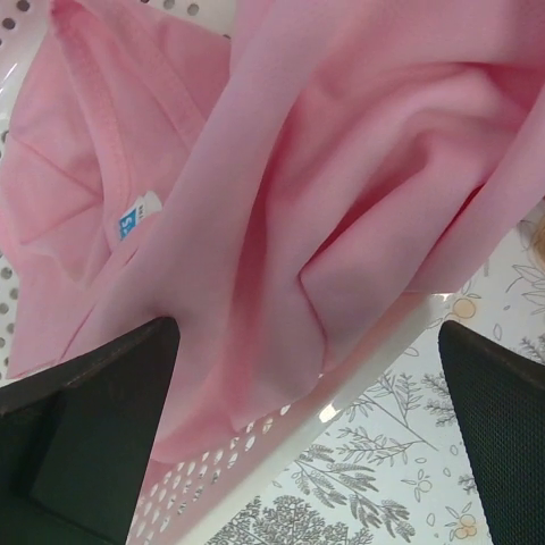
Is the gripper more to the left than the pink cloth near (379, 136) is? Yes.
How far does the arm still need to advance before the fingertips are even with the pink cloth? 2.9cm.
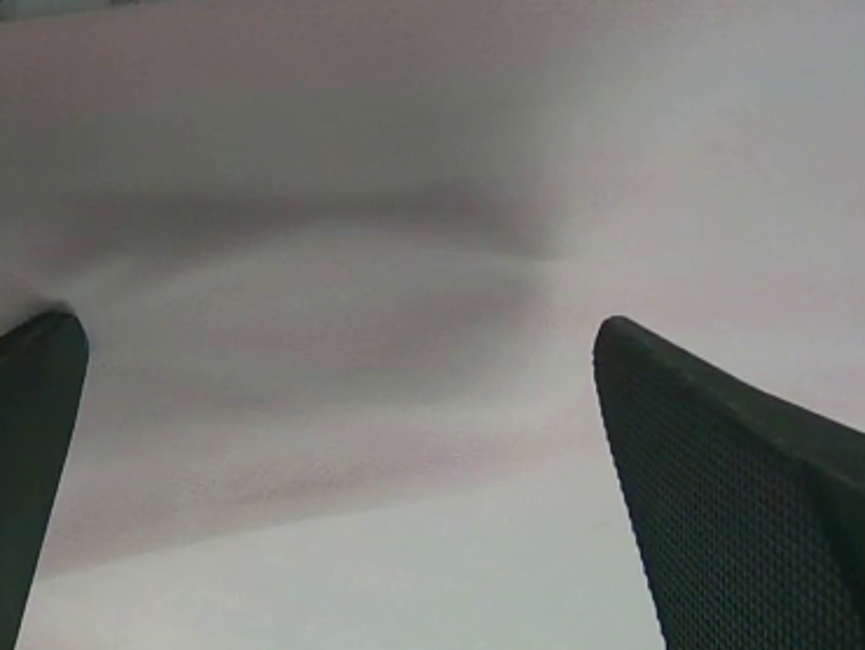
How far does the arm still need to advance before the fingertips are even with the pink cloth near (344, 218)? 1.2cm.
